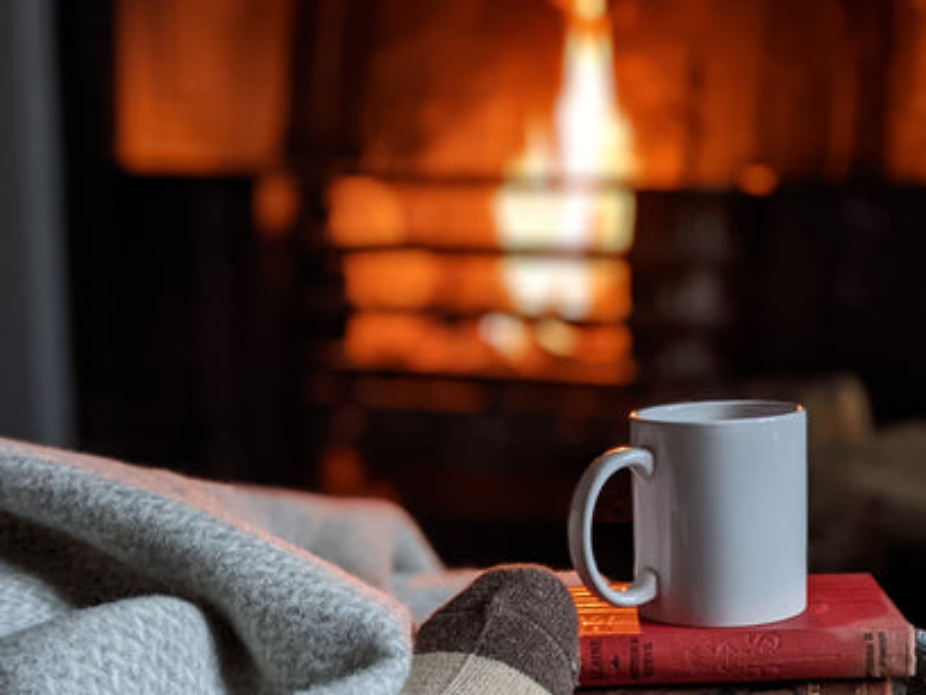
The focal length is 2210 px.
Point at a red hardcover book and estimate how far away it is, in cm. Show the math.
Position in the image: (761, 650)
Endpoints: (584, 650), (911, 632)
Apparent size = sqrt((911 - 584)**2 + (650 - 632)**2) = 327 px
True size ~ 15.7 cm
Distance = focal length * true size / apparent size = 2210 * 15.7 / 327 = 106.1 cm
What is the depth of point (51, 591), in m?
1.025
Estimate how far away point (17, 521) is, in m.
1.036
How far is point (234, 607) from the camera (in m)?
0.998
